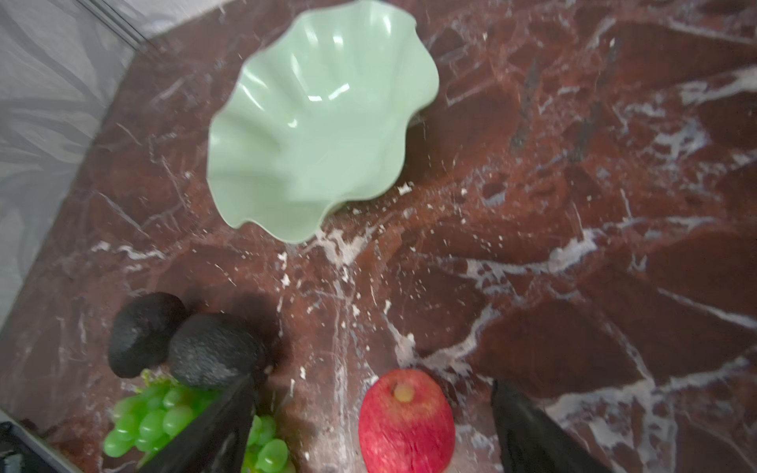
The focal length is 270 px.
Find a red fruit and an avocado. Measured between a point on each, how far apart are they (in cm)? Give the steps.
Red fruit: pixel (406, 429), depth ≈ 14.4 cm
Avocado: pixel (146, 324), depth ≈ 25.7 cm
Offset in the image plane ≈ 23.6 cm
Depth offset = 25.7 − 14.4 = 11.3 cm
Straight-line distance = √(offset in the image plane² + depth offset²) = √(23.6² + 11.3²) = 26.2 cm
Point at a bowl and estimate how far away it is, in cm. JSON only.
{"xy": [306, 142], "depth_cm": 30.2}
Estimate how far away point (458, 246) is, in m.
0.211
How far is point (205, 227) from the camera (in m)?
0.336
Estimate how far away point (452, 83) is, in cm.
26.0
